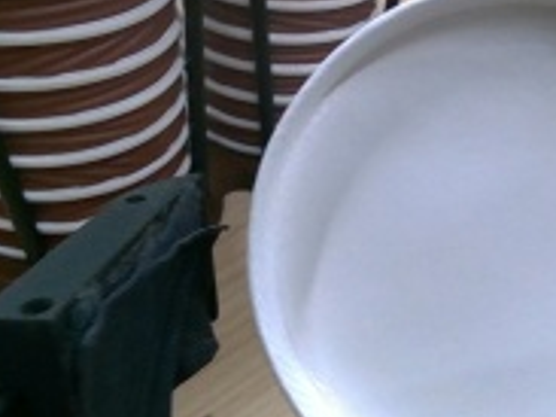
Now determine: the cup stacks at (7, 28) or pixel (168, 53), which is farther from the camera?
Pixel (168, 53) is farther.
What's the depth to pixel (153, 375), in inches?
3.5 inches.
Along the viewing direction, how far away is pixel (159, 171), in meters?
Close to 0.251 meters.
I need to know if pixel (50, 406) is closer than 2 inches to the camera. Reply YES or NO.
NO
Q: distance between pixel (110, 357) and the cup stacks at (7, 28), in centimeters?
Roughly 14.4 centimeters.
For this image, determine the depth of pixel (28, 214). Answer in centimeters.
That's 23.5 centimeters.
